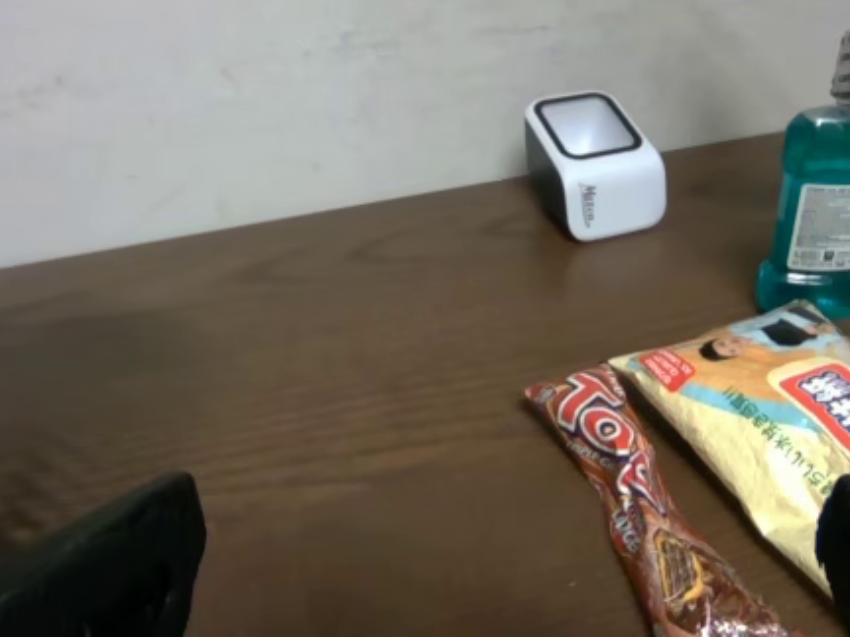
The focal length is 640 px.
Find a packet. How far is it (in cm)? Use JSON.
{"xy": [797, 413], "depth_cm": 28.2}
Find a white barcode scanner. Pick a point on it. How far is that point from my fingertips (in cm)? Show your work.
Where the fingertips would meet: at (500, 510), depth ~ 9.5 cm
White barcode scanner: at (595, 164), depth ~ 49.6 cm
Forward = object depth - fingertip depth = 49.6 - 9.5 = 40.1 cm
Right of the fingertips ~ 6.9 cm
Down from the fingertips ~ -12.7 cm
Total distance = sqrt(forward**2 + right**2 + down**2) = sqrt(40.1**2 + 6.9**2 + (-12.7)**2) = 42.6 cm
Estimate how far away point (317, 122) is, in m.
0.562
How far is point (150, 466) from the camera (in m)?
0.336
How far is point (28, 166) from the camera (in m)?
0.511
